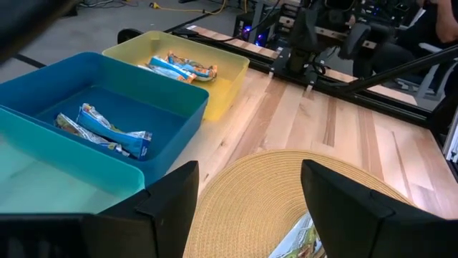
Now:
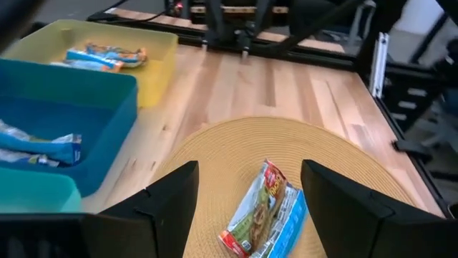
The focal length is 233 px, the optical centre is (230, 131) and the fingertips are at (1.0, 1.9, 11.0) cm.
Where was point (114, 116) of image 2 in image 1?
[185, 123]
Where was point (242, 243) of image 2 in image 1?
out of view
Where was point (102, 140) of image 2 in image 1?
[171, 144]
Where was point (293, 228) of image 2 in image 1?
out of view
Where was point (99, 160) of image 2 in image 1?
[163, 160]
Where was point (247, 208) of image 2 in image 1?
[291, 243]
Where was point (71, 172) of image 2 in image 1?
[141, 166]
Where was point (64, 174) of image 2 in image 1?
[135, 166]
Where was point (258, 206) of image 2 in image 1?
[304, 246]
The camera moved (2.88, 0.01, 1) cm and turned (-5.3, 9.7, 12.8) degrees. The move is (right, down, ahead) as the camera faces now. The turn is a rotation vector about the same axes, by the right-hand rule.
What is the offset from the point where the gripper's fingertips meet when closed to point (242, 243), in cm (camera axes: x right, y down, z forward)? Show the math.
In image 1: out of view, so can't triangulate
Depth ≈ 24.5 cm
Right of the camera = (x − centre x) × depth ÷ focal length = (242 − 230) × 24.5 ÷ 233 = 1.3 cm
Down from the camera = (y − centre y) × depth ÷ focal length = (243 − 131) × 24.5 ÷ 233 = 11.8 cm
Offset = (right, down, depth) − fingertips = (1.3, 11.8, 24.5) − (1.0, 1.9, 11.0) = (0.3, 9.9, 13.5) cm
Would closing now pinch that exact spot? no
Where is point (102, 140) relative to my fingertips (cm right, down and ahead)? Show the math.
In image 1: (171, 144)
Lens distortion: small
Without the rotation = (171, 144) rotated by (5.3, -9.7, -12.8) degrees = (130, 141)
Disparity in x = 130 − 102 = 28 px
Pixels from centre = 130 − 230 = -100 px
Depth = (focal length × move right − pixels from centre × move ahead) ÷ disparity = (233 × 2.88 − (-100) × 1) ÷ 28 = (671.04 − (-100)) ÷ 28 = 771.04 ÷ 28 = 27.5 cm
Right of the camera ≈ -15.3 cm
Down from the camera ≈ 1.1 cm
Offset = (right, down, depth) − fingertips = (-15.3, 1.1, 27.5) − (1.0, 1.9, 11.0) = (-16.3, -0.8, 16.5) cm
Would closing now pinch that exact spot? no
